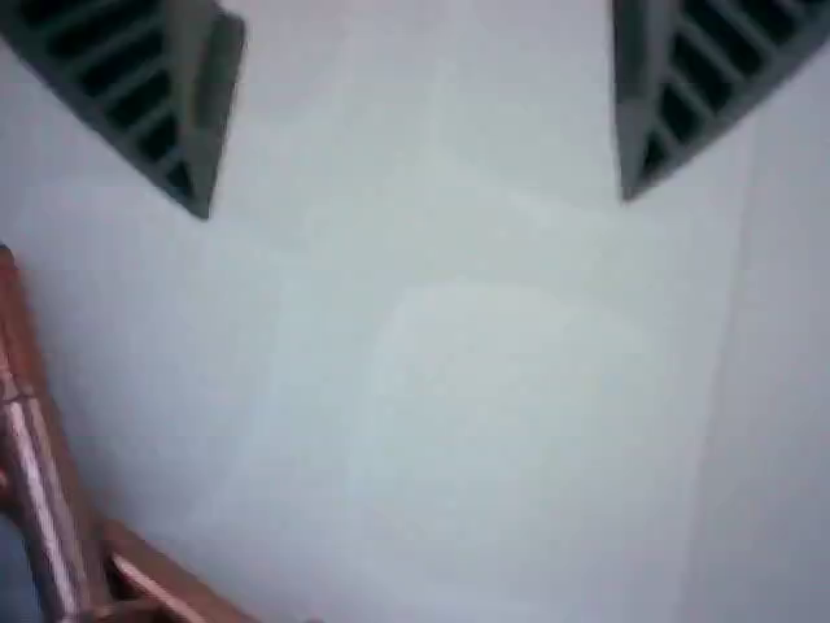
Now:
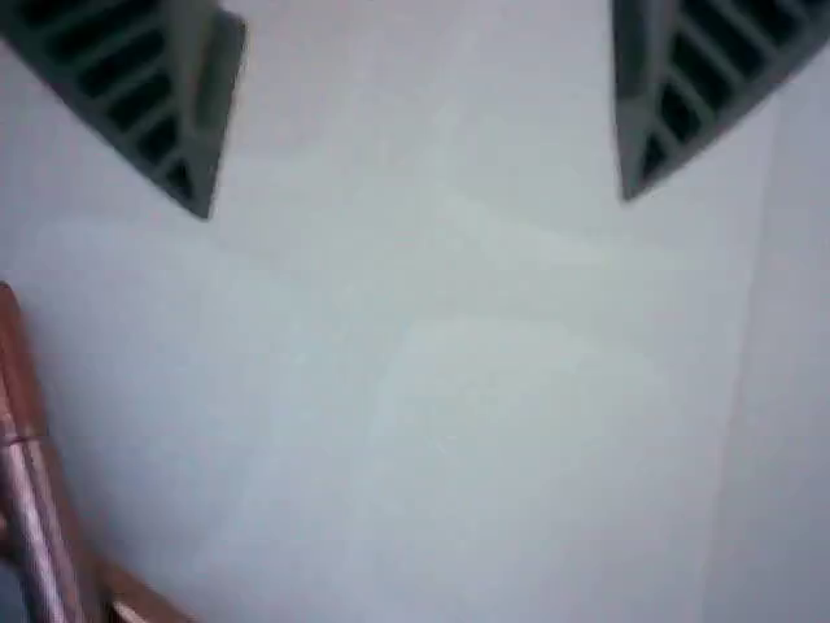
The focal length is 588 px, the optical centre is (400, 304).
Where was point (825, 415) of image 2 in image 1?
[822, 431]
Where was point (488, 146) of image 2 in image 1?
[487, 164]
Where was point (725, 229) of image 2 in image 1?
[721, 246]
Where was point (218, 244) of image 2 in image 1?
[221, 260]
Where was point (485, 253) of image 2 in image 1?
[484, 270]
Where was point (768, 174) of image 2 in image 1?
[762, 193]
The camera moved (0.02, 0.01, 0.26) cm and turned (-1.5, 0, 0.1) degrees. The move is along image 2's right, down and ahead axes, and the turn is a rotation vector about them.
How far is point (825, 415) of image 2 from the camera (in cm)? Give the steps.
In image 1: (822, 431)
Lens distortion: small
Without the rotation = (822, 431) rotated by (1.5, 0, -0.1) degrees = (820, 414)
Shift in x = 820 − 825 = -5 px, too small to triangulate
Estimated depth ≈ 22.0 cm
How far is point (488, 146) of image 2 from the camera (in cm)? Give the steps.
In image 1: (487, 164)
Lens distortion: small
Without the rotation = (487, 164) rotated by (1.5, 0, -0.1) degrees = (487, 147)
Shift in x = 487 − 488 = -1 px, too small to triangulate
Estimated depth ≈ 20.3 cm
